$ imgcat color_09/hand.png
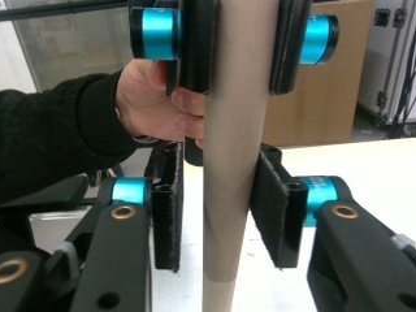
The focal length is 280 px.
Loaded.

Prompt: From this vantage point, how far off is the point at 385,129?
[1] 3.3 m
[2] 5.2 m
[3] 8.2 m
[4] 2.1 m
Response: [4]

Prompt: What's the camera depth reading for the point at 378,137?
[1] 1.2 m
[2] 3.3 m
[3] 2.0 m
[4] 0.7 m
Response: [3]

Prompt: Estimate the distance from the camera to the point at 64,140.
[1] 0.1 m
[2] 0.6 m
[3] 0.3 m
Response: [3]

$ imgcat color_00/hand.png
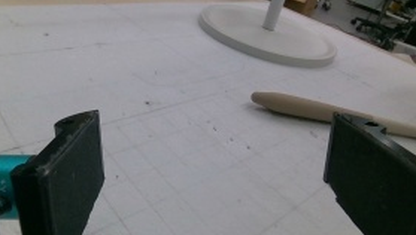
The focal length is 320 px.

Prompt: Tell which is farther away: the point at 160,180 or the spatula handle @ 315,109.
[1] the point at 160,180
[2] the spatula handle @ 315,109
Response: [2]

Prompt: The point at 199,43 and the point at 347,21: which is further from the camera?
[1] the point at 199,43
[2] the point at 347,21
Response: [2]

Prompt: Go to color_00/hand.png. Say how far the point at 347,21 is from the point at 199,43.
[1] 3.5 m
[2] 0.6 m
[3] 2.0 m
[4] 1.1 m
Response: [1]

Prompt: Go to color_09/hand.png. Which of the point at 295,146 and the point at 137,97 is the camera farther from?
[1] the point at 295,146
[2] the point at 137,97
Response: [1]

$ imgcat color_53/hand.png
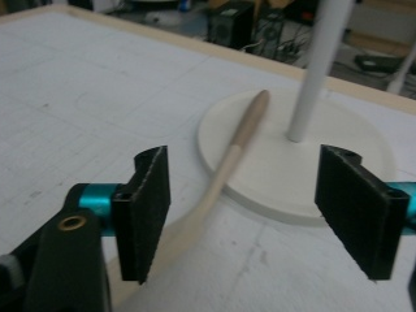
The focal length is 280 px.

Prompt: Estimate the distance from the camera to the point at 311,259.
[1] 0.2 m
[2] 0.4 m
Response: [1]

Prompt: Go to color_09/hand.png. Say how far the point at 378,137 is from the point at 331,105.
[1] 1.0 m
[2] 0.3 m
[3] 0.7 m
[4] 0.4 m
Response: [4]

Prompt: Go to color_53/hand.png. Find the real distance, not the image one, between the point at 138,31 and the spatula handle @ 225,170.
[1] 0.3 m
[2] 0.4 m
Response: [2]

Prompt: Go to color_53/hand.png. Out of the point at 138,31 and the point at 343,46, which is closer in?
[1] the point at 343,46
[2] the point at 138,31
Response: [2]

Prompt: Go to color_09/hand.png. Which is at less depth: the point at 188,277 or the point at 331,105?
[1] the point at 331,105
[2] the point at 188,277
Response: [2]

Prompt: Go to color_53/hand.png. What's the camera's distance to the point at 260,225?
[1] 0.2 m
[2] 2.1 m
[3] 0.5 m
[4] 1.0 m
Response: [1]

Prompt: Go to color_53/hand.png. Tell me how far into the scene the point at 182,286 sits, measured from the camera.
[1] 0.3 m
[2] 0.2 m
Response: [2]

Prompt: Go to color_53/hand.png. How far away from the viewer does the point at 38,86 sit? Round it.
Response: 0.4 m

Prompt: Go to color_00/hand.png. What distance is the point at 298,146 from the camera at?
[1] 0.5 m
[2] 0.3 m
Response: [2]

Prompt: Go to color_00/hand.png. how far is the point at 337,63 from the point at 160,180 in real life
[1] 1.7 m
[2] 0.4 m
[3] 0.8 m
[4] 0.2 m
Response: [2]

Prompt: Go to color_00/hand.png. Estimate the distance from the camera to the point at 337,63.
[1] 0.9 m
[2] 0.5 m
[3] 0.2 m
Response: [2]

